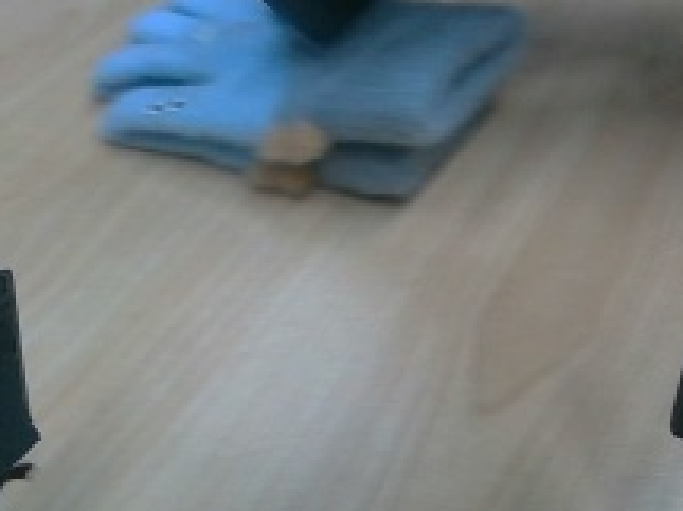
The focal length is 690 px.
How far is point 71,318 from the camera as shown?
161 millimetres

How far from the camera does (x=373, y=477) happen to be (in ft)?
0.426

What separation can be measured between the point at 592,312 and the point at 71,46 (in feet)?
0.707

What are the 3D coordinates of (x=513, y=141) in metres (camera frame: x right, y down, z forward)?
(0.049, -0.033, 0.205)

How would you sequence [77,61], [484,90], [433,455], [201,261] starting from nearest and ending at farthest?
1. [433,455]
2. [201,261]
3. [484,90]
4. [77,61]

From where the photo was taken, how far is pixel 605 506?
125mm

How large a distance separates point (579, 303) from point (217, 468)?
8.8cm

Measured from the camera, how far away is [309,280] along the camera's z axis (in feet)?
0.550

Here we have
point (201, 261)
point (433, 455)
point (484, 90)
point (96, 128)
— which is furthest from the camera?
point (96, 128)

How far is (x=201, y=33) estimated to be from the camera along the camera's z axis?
21.8 cm

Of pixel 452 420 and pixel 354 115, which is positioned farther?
pixel 354 115

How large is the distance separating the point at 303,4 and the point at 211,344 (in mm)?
86

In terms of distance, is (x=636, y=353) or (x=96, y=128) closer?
(x=636, y=353)

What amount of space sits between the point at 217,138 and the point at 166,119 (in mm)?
18

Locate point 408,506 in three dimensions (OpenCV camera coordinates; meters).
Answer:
(0.012, 0.046, 0.126)

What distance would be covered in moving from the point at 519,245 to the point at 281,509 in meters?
0.088

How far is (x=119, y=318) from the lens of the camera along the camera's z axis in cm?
16.1

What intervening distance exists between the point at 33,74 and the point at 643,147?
8.18 inches

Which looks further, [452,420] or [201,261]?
[201,261]

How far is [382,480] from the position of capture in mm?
129

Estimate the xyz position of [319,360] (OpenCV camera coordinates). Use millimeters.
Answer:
(-5, 23, 150)

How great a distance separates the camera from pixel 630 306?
15.9 centimetres

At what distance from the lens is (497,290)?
6.43 inches
